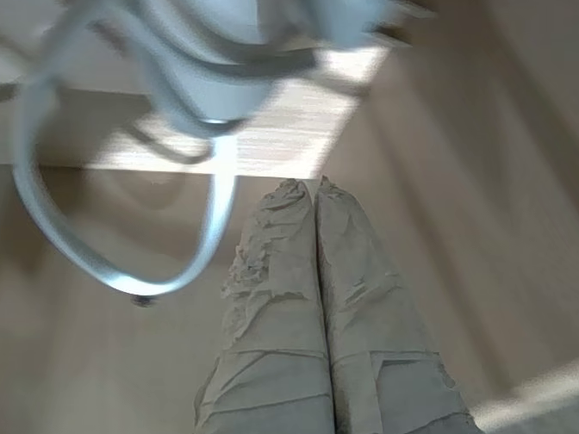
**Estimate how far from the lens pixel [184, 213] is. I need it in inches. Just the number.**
8.6

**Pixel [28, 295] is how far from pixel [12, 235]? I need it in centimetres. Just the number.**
2.5

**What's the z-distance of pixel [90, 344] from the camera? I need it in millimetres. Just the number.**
184

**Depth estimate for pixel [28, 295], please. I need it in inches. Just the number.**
7.3

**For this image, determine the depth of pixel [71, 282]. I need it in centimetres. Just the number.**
19.4

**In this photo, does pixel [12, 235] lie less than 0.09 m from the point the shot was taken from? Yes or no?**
no

